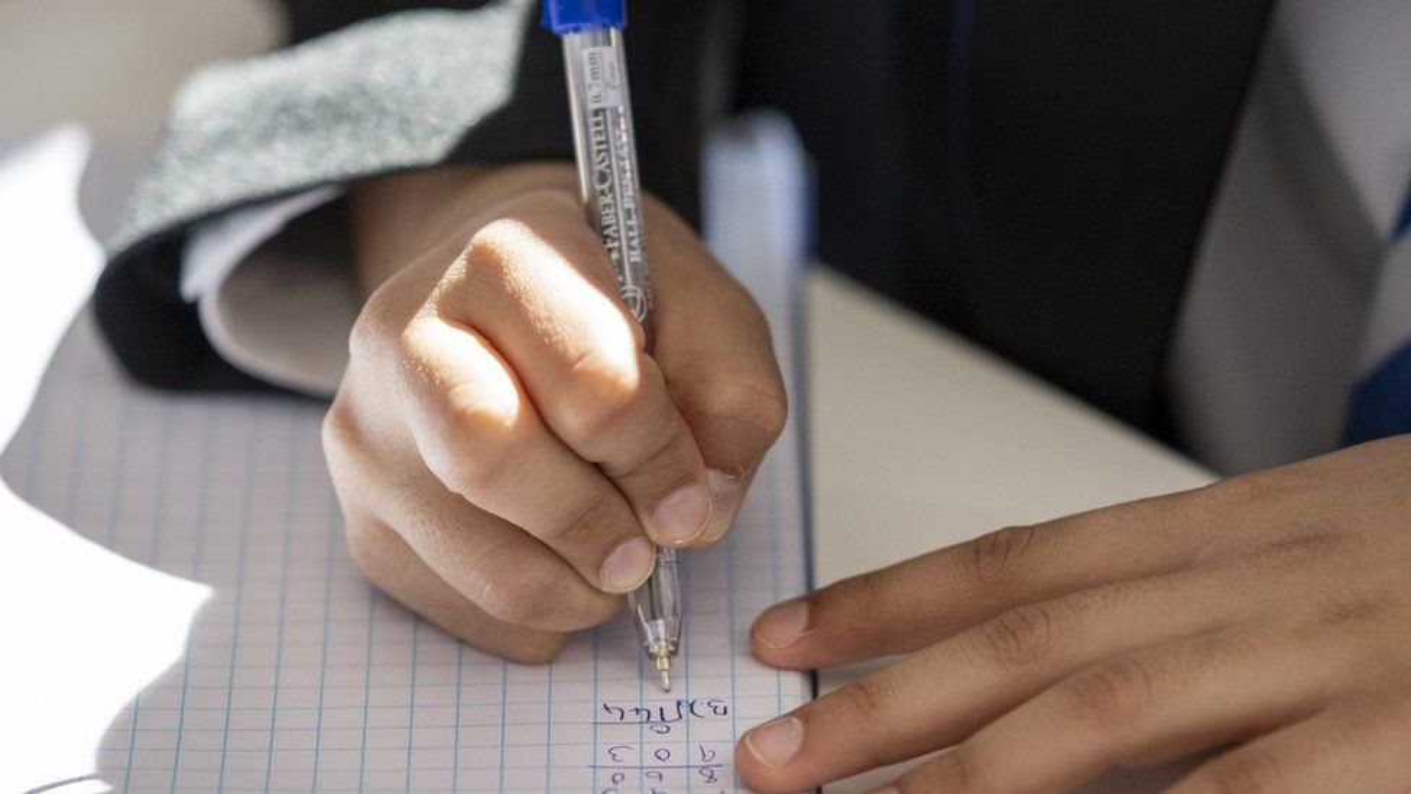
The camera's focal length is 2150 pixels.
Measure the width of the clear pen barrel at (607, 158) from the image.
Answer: 9 mm
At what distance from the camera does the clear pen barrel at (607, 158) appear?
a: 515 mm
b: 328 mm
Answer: b
